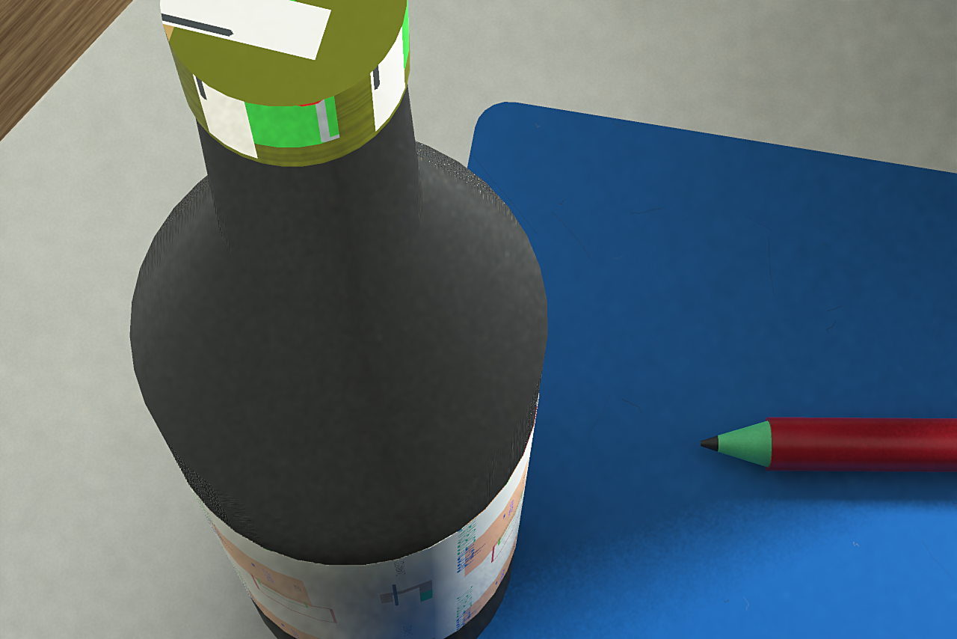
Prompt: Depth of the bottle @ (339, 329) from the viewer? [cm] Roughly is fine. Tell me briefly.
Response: It's 28 centimetres away.

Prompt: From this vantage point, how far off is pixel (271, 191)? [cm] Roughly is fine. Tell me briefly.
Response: Pixel (271, 191) sits about 24 centimetres away.

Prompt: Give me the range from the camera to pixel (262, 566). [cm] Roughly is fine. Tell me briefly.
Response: 37 centimetres.

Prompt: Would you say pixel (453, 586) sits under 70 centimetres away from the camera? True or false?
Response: true

